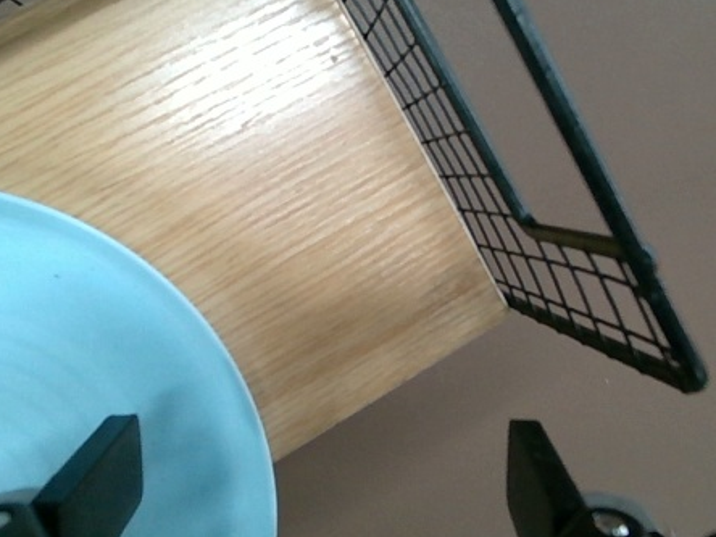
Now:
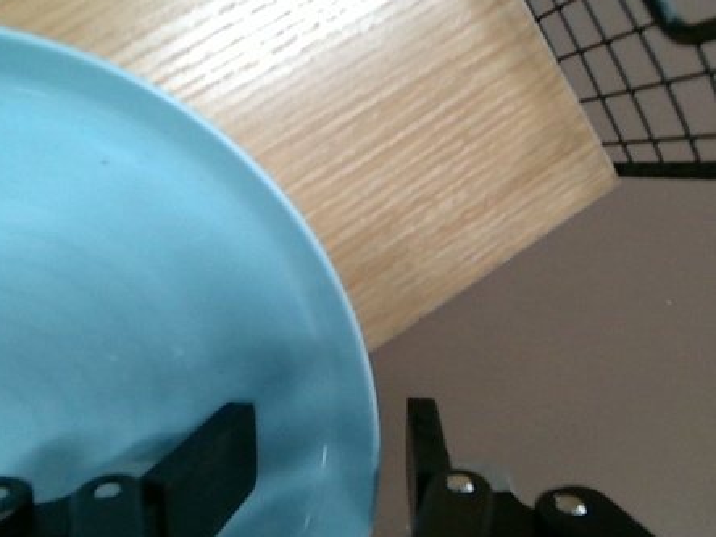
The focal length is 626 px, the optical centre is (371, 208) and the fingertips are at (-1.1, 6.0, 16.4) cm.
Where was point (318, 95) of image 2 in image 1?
[257, 241]
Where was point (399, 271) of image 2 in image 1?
[320, 384]
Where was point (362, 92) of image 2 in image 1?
[294, 239]
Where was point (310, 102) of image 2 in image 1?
[251, 246]
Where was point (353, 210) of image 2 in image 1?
[284, 334]
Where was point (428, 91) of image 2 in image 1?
[349, 238]
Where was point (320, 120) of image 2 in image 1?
[258, 261]
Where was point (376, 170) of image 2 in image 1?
[304, 302]
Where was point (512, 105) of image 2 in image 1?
[420, 250]
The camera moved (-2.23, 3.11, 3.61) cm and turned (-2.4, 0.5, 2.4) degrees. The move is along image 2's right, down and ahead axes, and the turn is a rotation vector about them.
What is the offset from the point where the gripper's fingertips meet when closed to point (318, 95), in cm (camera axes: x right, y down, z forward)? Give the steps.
Match in image 1: (257, 241)
Lens distortion: small
Corrected for the turn = (257, 241) rotated by (2.4, -0.5, -2.4) degrees = (252, 220)
Shift in y = 220 - 95 = 125 px
Pixels from centre = 220 - 208 = 12 px
Depth = (focal length * move down - pixels from centre * move ahead) / shift = (626 * 3.11 - 12 * 3.61) / 125 = (1946.86 - 43.32) / 125 = 1903.54 / 125 = 15.2 cm
Right of the camera = (x - centre x) * depth / focal length = (318 - 371) * 15.2 / 626 = -1.3 cm
Down from the camera = (y - centre y) * depth / focal length = (95 - 208) * 15.2 / 626 = -2.7 cm
From the fingertips = (right, down, depth) - fingertips = (-1.3, -2.7, 15.2) - (-1.1, 6.0, 16.4) = (-0.2, -8.7, -1.2) cm
Would closing now pinch that exact spot? no
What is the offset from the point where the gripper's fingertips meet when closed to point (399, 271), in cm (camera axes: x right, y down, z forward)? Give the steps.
Match in image 1: (320, 384)
Lens distortion: small
Corrected for the turn = (320, 384) rotated by (2.4, -0.5, -2.4) degrees = (322, 358)
Shift in y = 358 - 271 = 87 px
Pixels from centre = 358 - 208 = 150 px
Depth = (focal length * move down - pixels from centre * move ahead) / shift = (626 * 3.11 - 150 * 3.61) / 87 = (1946.86 - 541.5) / 87 = 1405.36 / 87 = 16.2 cm
Right of the camera = (x - centre x) * depth / focal length = (399 - 371) * 16.2 / 626 = 0.7 cm
Down from the camera = (y - centre y) * depth / focal length = (271 - 208) * 16.2 / 626 = 1.6 cm
From the fingertips = (right, down, depth) - fingertips = (0.7, 1.6, 16.2) - (-1.1, 6.0, 16.4) = (1.8, -4.4, -0.2) cm
Would closing now pinch that exact spot? no
